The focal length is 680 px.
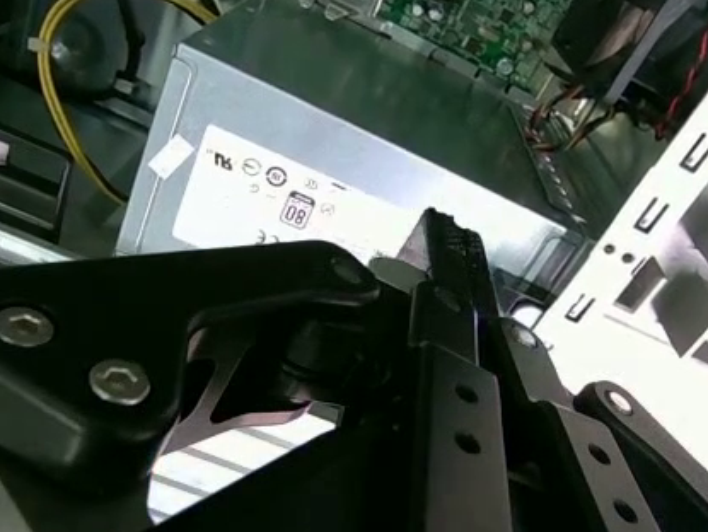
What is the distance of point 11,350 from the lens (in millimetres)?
73

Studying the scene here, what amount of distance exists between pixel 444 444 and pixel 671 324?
361mm

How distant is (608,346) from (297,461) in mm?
388

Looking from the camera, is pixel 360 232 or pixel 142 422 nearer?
pixel 142 422

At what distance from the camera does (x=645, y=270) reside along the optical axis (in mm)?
362

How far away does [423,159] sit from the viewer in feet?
0.69

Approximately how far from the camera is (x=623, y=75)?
19.1 centimetres

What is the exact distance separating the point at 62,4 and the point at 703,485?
0.922ft

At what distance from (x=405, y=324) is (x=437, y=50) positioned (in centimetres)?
25.5

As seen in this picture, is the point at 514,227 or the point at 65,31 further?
the point at 65,31

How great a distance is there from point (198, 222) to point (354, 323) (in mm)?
130

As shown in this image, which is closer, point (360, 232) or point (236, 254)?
point (236, 254)

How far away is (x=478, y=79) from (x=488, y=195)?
0.15 m

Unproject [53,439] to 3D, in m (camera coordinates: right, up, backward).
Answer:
(-0.031, -0.018, -0.069)

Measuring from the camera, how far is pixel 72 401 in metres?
0.07

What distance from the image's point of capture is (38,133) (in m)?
0.32

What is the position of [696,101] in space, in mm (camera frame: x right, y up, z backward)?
(97, 47, -188)

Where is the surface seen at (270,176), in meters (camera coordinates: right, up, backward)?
(-0.026, 0.028, -0.218)

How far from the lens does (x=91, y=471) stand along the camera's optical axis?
7.0 cm

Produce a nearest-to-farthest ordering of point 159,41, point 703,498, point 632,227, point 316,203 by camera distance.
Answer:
point 703,498 → point 632,227 → point 316,203 → point 159,41

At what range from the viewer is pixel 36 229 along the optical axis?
0.763 ft

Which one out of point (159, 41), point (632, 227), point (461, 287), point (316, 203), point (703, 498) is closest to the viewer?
point (703, 498)

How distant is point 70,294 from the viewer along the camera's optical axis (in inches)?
3.34
